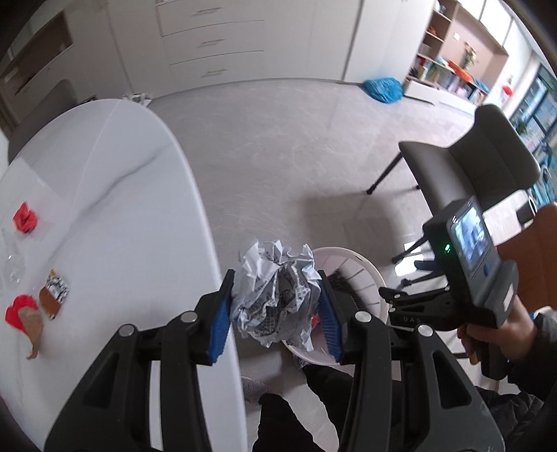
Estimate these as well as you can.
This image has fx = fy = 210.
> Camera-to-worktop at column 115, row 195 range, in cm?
23.0
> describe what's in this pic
A gripper holds a crumpled shiny wrapper over a round white bin beside a white table, with a person's hand holding a similar black device on the right and chairs and cabinets in the background.
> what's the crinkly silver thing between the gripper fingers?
It looks like a crumpled piece of shiny foil or clear plastic wrapping.
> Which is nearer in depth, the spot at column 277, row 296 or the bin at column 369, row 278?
spot at column 277, row 296
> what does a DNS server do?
It translates domain names into IP addresses so computers can find each other on a network.
